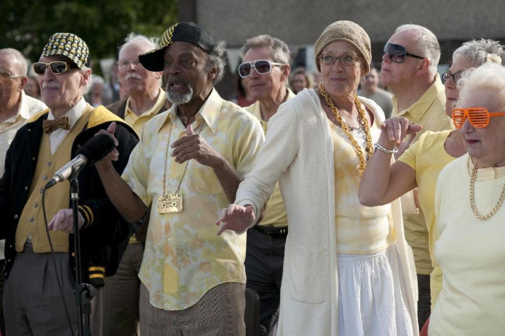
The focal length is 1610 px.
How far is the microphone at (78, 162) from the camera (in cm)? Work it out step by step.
Opposite edges: (46, 189), (109, 134)
Real size across the line of sight ≈ 43.4 cm
Size in the image = sqrt((109 - 46)^2 + (189 - 134)^2) = 84 px
Distance = focal length * real size / size in the image = 1610 * 43.4 / 84 = 831.8 cm
